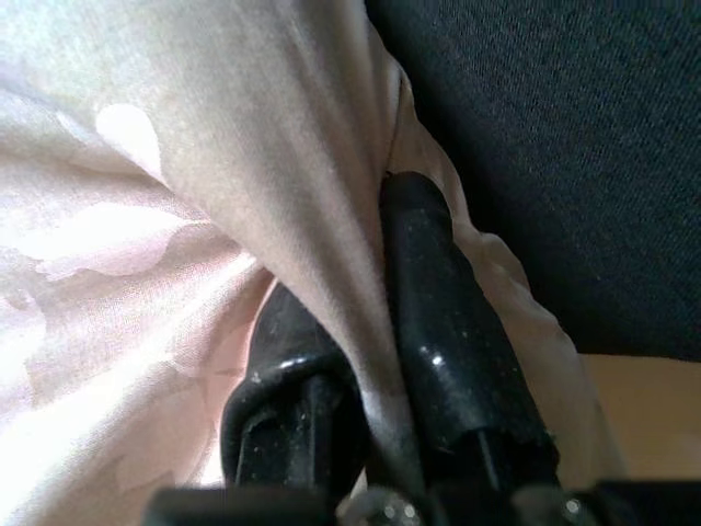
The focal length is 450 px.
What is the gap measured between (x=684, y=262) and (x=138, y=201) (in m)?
0.165

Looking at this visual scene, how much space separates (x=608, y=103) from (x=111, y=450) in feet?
0.524

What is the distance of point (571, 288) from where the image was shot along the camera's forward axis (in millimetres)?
189

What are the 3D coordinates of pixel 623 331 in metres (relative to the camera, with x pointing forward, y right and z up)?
(0.184, 0.114, -0.031)

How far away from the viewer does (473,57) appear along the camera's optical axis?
0.158 m

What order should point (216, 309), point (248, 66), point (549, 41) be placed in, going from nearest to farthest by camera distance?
point (248, 66) → point (216, 309) → point (549, 41)

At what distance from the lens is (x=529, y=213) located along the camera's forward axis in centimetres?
18.0

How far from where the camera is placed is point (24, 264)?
0.290 ft

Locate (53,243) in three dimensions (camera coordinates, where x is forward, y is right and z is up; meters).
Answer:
(0.091, -0.061, 0.003)

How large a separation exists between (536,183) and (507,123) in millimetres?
26

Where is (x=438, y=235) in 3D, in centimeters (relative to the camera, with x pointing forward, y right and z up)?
(6.4, 1.3, 0.3)

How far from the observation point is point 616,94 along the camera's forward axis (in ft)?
0.440

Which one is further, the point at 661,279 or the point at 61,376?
the point at 661,279

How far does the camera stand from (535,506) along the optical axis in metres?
0.052

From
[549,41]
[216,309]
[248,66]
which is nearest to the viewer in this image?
[248,66]

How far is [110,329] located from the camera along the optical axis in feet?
0.297

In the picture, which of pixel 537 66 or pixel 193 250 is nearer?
pixel 193 250

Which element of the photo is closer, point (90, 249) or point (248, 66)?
point (248, 66)

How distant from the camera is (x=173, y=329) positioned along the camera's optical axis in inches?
3.45

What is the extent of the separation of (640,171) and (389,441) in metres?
0.131

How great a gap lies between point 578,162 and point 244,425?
0.143m

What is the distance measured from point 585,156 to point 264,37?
0.422 feet

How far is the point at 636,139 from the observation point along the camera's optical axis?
0.449ft
